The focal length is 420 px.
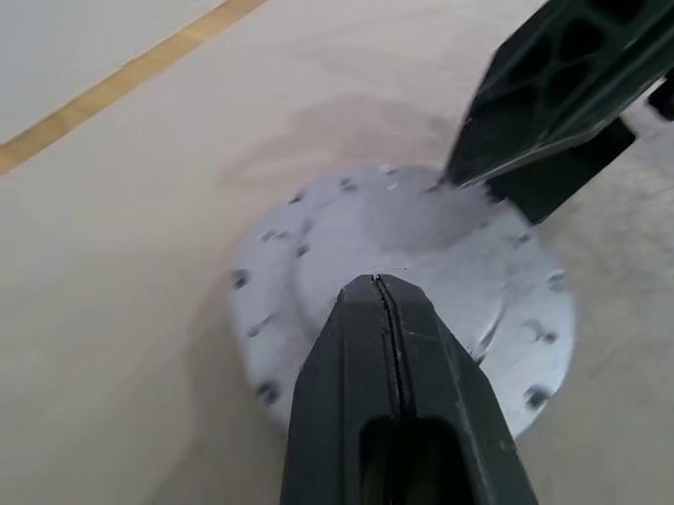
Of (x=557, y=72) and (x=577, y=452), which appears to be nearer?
(x=557, y=72)

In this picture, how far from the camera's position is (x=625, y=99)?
0.261 feet

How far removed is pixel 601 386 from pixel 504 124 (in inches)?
3.43

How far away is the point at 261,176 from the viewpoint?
176 mm

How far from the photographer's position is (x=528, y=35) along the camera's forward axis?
0.09 metres

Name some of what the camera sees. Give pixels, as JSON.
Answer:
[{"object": "lid", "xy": [421, 284]}]

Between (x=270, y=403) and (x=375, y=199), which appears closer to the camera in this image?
(x=270, y=403)

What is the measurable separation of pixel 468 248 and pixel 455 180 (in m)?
0.03

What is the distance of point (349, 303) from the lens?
76 millimetres

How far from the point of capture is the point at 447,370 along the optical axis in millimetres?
61

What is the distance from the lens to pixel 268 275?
0.372 ft

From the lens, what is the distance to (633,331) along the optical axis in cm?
13.1

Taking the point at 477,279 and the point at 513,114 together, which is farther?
the point at 477,279

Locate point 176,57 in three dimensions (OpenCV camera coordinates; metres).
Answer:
(-0.091, -0.114, 0.233)

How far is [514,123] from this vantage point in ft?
0.29

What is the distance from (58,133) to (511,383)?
22.2 centimetres

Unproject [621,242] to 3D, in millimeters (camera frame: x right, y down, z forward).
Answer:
(109, -4, 152)

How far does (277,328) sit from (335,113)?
0.13 meters
